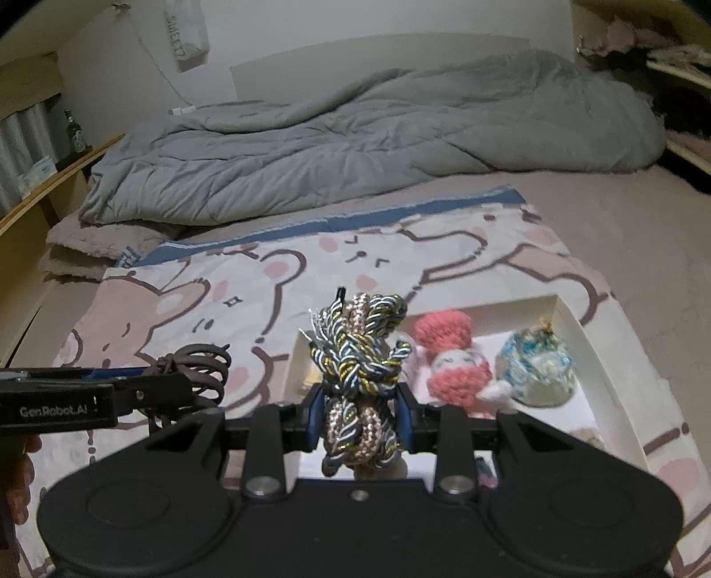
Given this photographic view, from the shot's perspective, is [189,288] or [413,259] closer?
[413,259]

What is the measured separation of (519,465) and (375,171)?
2.542ft

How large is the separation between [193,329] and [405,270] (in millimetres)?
353

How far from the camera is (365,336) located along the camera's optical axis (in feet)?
0.445

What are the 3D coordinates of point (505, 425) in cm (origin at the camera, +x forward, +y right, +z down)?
(8.0, 3.9, 3.2)

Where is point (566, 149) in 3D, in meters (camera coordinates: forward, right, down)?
(0.686, 0.543, -0.426)

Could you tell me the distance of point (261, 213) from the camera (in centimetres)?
76.9

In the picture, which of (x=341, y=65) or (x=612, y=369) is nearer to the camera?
(x=612, y=369)

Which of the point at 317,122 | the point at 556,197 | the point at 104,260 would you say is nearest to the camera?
the point at 556,197

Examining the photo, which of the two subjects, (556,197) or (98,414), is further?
(556,197)

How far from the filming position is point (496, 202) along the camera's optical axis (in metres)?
0.611

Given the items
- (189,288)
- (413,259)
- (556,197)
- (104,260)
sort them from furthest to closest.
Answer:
(104,260) → (556,197) → (189,288) → (413,259)

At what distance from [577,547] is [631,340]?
1.306ft

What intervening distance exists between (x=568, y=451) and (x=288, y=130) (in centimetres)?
105.0

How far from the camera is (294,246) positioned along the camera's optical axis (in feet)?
1.963

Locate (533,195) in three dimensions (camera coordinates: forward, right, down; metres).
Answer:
(0.638, 0.380, -0.253)

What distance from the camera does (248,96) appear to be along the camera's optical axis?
3.367 ft

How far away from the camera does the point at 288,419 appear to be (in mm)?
100

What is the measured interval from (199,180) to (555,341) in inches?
32.96

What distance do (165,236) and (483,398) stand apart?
871 mm

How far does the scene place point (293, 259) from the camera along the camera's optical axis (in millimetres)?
574

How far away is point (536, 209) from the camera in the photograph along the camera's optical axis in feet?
1.946

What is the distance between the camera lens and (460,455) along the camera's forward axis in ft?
0.219
